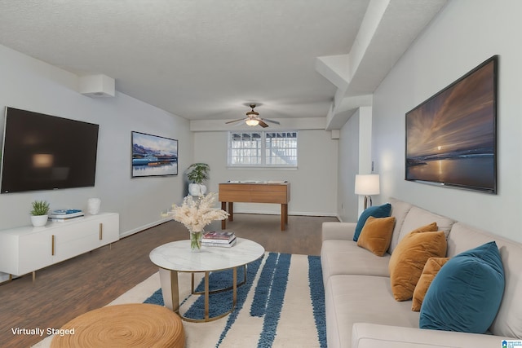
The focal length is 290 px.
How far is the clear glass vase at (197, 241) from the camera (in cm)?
246.3
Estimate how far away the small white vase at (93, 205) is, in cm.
402.0
